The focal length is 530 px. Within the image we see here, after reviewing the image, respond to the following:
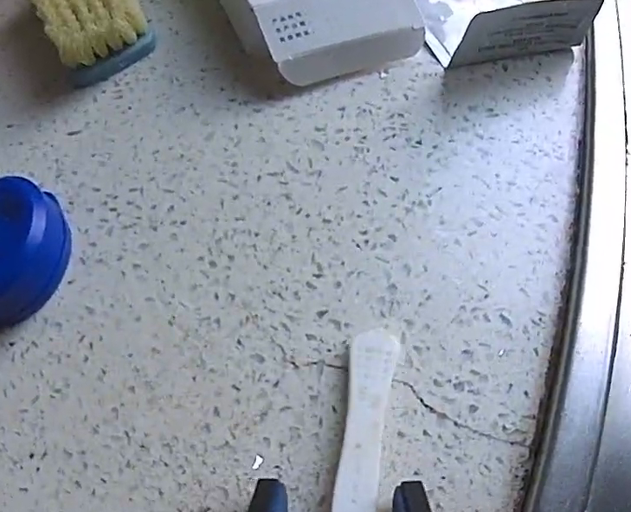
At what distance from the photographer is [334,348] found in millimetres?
130

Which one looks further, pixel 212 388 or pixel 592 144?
pixel 592 144

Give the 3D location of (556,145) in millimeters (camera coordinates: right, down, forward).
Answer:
(78, -39, 159)

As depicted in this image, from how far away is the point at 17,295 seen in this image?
0.127m

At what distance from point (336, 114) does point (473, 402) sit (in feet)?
0.318

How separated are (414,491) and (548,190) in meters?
0.100

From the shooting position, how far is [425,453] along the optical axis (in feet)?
0.385

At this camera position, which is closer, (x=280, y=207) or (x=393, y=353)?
(x=393, y=353)

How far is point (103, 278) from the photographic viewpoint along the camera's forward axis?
0.463 ft

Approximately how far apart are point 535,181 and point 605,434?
0.256 feet

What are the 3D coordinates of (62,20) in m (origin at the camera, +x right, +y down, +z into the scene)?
(-0.090, -0.090, 0.163)

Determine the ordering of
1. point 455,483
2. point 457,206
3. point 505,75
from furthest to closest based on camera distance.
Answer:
point 505,75, point 457,206, point 455,483

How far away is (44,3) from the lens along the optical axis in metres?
0.168

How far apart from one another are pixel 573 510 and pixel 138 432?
11.1cm

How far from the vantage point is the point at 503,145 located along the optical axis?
15.9 centimetres

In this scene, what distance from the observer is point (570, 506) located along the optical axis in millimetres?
107

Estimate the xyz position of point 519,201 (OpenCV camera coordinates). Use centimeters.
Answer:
(6.0, -1.8, 14.9)

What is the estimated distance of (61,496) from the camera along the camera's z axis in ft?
0.374

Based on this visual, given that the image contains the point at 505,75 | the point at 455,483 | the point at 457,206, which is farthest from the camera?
the point at 505,75

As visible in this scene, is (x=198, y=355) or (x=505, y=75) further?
(x=505, y=75)

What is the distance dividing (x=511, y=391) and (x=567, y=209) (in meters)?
0.061

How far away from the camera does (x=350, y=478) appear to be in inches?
4.41

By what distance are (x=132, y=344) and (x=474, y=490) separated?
9.5 cm
